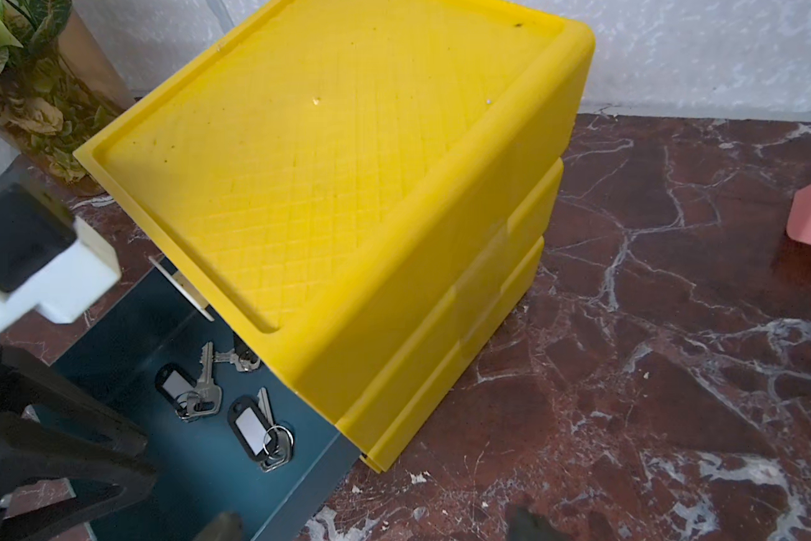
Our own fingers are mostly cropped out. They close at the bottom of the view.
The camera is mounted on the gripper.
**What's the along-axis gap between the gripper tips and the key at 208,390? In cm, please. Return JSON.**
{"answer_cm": 18.4}

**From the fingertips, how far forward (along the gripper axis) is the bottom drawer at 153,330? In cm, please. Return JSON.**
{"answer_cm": 21.6}

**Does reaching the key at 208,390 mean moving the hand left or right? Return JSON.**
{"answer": "left"}

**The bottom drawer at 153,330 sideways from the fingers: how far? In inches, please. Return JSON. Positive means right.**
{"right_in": -6.9}

